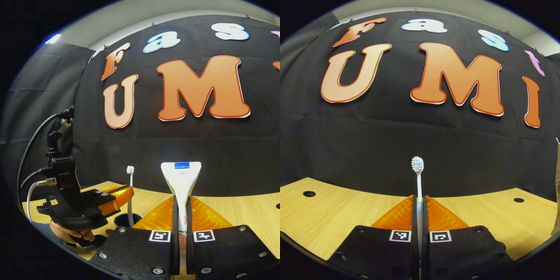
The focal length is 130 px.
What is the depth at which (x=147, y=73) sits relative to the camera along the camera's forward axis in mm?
530

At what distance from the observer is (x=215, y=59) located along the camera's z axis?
321 mm

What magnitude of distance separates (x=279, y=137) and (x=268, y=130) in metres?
0.057

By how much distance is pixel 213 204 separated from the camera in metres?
0.350

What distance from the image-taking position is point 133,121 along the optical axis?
24.02 inches

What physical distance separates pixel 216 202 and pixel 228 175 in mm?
134

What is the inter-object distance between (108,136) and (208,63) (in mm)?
670

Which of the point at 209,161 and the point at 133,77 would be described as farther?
the point at 133,77

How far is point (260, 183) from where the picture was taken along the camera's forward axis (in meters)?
0.275

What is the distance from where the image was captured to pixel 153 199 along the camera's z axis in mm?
496

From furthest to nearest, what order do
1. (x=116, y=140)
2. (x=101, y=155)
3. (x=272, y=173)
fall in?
(x=101, y=155) > (x=116, y=140) > (x=272, y=173)

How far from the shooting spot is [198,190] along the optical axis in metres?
0.447

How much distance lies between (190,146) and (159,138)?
13.8cm

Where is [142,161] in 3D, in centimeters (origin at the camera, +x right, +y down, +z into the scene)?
(1.0, 11.7, 60.6)

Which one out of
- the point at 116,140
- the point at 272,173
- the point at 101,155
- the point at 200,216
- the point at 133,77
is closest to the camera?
the point at 200,216

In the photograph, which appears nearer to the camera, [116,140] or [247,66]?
[247,66]

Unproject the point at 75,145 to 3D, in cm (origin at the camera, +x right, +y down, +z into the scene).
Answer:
(-55.3, 4.9, 94.0)

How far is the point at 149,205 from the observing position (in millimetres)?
437

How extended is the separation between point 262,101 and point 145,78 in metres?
0.516

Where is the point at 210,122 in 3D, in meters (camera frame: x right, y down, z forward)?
(0.243, -0.076, 0.381)

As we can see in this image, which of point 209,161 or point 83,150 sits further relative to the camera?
point 83,150

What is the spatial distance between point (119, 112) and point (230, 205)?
2.363ft

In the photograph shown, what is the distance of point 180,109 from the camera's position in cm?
44.3
